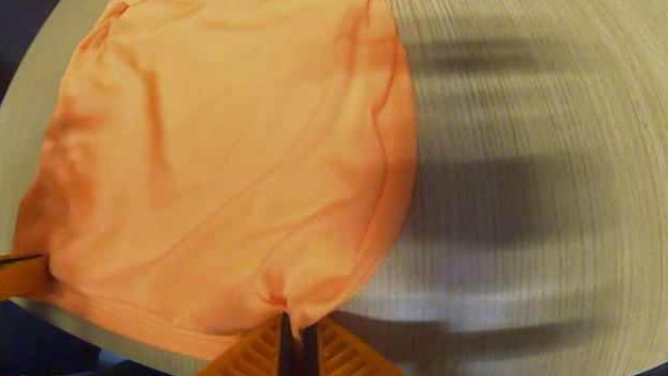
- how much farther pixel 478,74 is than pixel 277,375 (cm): 5.0
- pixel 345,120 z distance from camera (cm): 14.5
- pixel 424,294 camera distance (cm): 12.2
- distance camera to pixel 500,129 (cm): 13.0
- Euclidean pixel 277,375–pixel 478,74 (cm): 15.9
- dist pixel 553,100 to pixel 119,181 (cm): 23.5
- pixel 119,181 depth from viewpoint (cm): 17.5
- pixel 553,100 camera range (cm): 12.6
